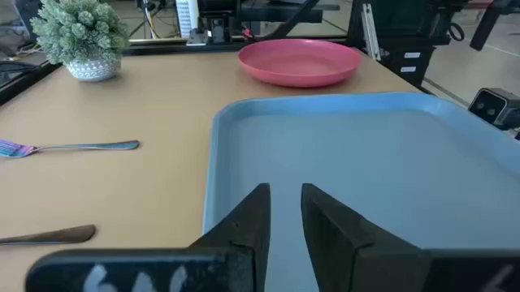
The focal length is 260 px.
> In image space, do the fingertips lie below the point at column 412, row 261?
no
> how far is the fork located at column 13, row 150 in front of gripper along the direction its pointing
about 7.7 inches
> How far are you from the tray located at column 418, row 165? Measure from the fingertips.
about 9.7 inches
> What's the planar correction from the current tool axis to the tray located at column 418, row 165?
right: 6.4 inches / down: 2.4 inches
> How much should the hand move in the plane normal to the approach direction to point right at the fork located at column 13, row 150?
left: 12.2 inches / down: 2.1 inches
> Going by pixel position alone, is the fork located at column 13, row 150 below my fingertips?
no
